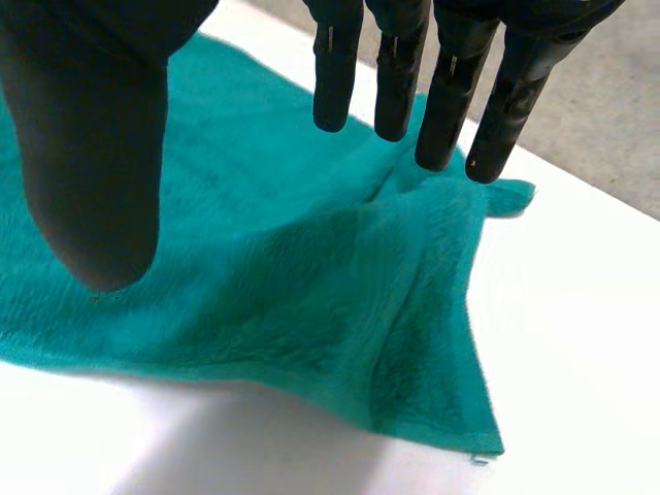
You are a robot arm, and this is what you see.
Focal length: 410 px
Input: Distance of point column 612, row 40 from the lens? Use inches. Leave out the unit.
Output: 20.2
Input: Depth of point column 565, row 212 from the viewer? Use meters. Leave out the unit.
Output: 0.500
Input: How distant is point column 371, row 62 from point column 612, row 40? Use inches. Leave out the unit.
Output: 13.4
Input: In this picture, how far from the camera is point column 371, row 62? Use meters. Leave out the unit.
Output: 0.687
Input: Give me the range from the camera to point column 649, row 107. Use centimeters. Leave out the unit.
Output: 52.1
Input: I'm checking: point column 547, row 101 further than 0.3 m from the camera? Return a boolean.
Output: True
